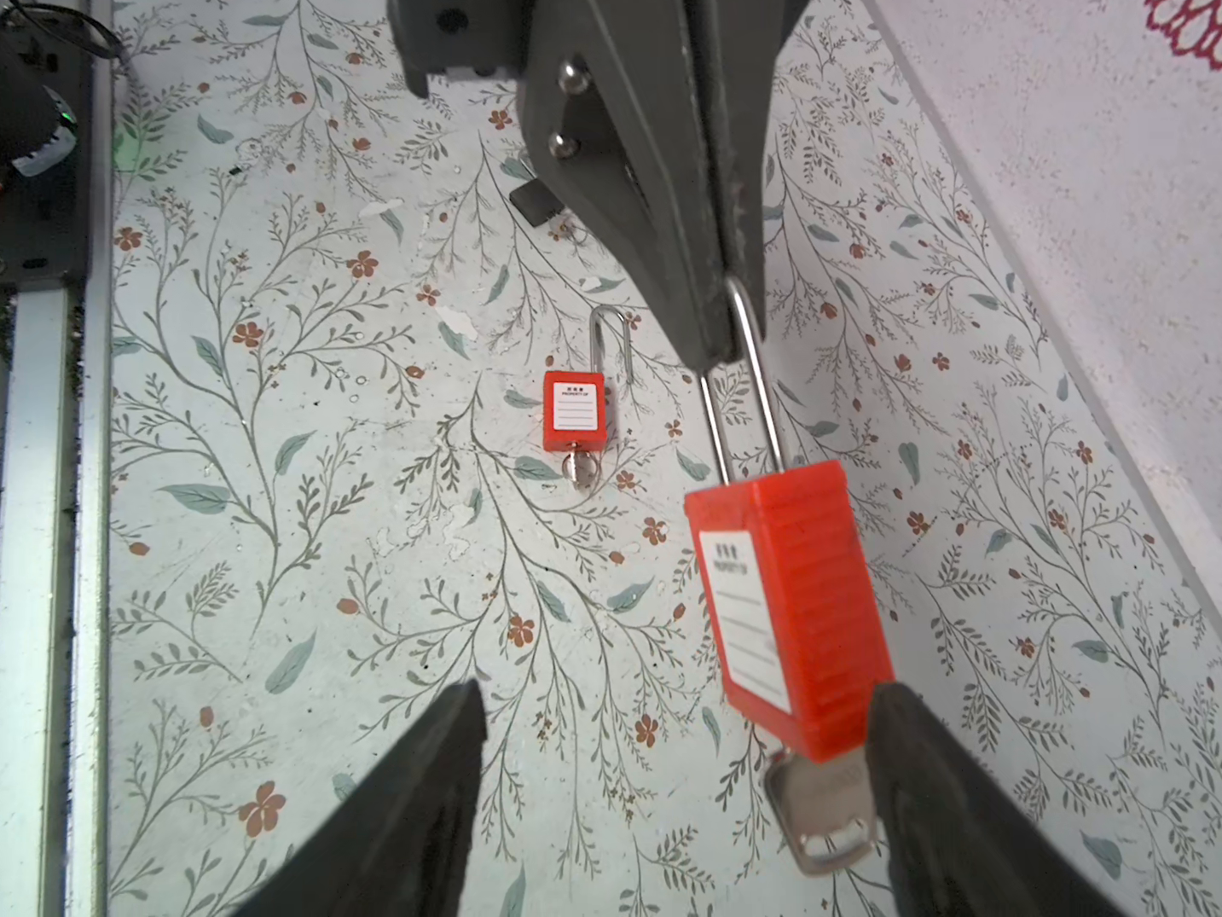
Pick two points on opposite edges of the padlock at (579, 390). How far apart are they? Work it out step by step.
Actual size ≈ 4.2 cm
Opposite edges: (544, 378), (606, 400)
Apparent size = sqrt((606 - 544)^2 + (400 - 378)^2) = 66 px
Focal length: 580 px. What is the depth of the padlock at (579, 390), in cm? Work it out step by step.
Distance from the camera = focal length * actual size / apparent size = 580 * 4.2 / 66 = 36.9 cm
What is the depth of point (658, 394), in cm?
40.8
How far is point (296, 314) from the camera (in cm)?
36.1
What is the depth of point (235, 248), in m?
0.366
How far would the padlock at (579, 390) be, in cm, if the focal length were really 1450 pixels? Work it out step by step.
Distance from the camera = focal length * actual size / apparent size = 1450 * 4.2 / 66 = 92.3 cm
